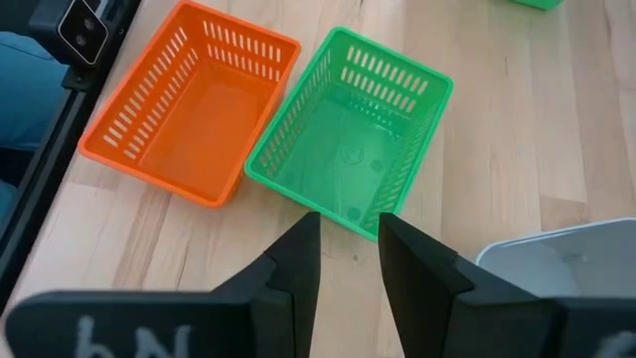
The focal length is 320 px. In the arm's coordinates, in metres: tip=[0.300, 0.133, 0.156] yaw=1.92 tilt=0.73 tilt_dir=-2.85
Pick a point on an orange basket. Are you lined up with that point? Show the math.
Orange basket: pixel (189, 104)
Spot straight below the gripper: (320, 276)
Offset right in the picture ≈ -0.123 m
Offset up in the picture ≈ 0.152 m
Picture right, in the arm's axes = (cos(yaw), sin(yaw)) = (cos(1.92), sin(1.92)) = (-0.342, 0.940)
Picture up, in the arm's axes = (-sin(yaw), cos(yaw)) = (-0.940, -0.342)
Move = offset right × picture right + offset up × picture up = -0.123 × (-0.342, 0.940) + 0.152 × (-0.940, -0.342) = (-0.101, -0.168) m
Target = tip + move = (0.300, 0.133) + (-0.101, -0.168) = (0.199, -0.035) m
Length of the move = √((-0.101)² + (-0.168)²) = 0.196 m
Lined up (within 0.02 m)? 0.196 ≥ 0.02, so no
